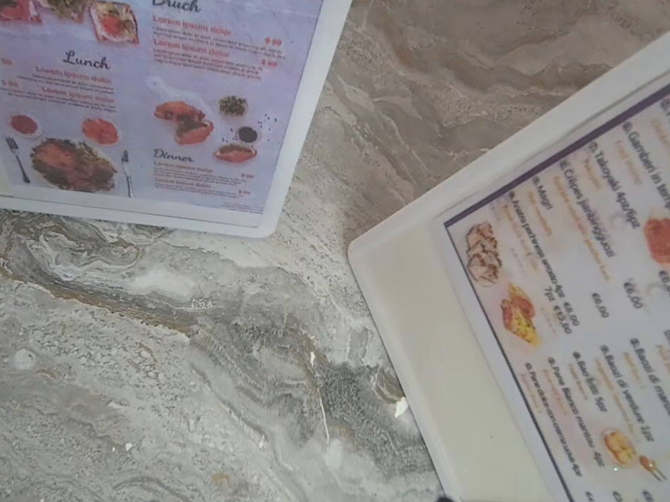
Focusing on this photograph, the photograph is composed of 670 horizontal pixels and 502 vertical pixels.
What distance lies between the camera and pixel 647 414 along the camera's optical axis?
197 mm

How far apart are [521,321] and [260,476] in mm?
156

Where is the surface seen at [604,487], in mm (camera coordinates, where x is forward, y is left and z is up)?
(212, -111, -92)

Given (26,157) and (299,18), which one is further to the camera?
(26,157)

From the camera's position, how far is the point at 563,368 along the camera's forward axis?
22.1 centimetres

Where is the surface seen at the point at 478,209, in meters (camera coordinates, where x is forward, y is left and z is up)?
(0.230, -0.065, 0.018)

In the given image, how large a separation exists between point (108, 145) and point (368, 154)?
171mm

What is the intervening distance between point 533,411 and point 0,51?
10.65 inches

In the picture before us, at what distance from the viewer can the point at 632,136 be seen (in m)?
0.179

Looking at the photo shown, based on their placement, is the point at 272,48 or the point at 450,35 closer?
the point at 272,48

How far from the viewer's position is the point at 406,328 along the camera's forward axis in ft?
0.921

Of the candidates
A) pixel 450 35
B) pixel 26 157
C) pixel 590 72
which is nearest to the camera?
pixel 26 157

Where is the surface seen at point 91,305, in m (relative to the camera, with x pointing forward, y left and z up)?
(0.259, 0.136, -0.028)

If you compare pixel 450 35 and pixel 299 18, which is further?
pixel 450 35

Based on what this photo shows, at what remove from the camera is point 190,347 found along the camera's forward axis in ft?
0.883

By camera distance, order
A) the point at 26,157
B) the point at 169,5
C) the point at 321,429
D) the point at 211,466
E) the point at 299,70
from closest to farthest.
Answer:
the point at 169,5 < the point at 299,70 < the point at 26,157 < the point at 211,466 < the point at 321,429

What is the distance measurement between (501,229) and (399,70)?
0.580 feet

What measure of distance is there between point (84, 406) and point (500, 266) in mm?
220

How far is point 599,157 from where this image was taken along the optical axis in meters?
0.188

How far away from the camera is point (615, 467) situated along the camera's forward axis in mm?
208

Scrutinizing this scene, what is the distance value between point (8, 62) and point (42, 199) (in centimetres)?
8.8

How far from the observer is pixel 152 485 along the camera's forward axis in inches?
9.74

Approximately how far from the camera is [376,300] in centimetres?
29.4
